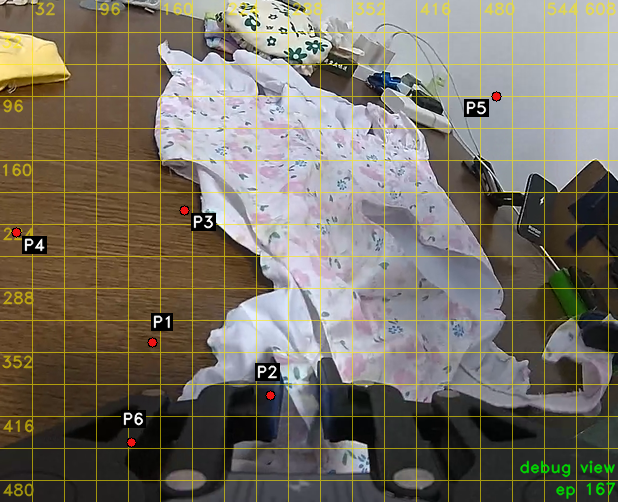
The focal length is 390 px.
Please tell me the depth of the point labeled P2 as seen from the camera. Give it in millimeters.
105 mm
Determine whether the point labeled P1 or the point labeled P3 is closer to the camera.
The point labeled P1
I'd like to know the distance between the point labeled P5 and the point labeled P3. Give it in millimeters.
942 mm
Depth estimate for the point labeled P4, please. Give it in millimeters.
181 mm
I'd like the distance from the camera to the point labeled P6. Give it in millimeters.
66 mm
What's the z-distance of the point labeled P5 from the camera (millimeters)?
897 mm
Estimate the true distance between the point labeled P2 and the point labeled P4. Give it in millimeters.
184 mm
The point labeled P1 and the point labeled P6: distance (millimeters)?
122 mm
